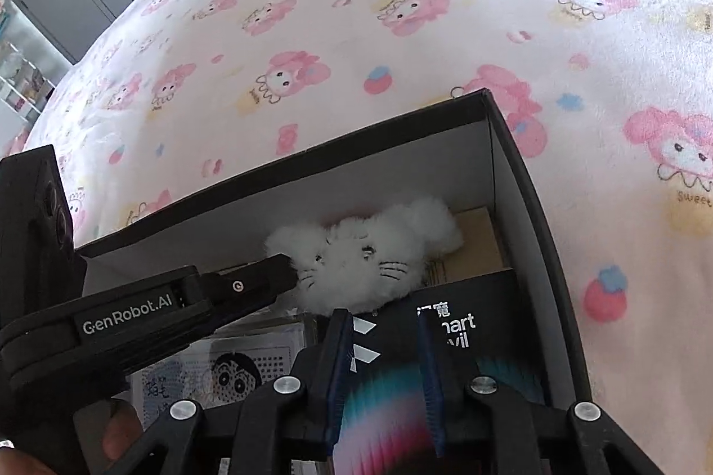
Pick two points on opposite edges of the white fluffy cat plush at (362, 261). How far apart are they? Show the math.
Real size ≈ 8.4 cm
Edge pixels: (298, 275), (462, 240)
Size in the image = √((462 - 298)² + (275 - 240)²) = 168 px
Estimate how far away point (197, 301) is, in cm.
10.4
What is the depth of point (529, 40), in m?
0.251
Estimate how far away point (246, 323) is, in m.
0.187
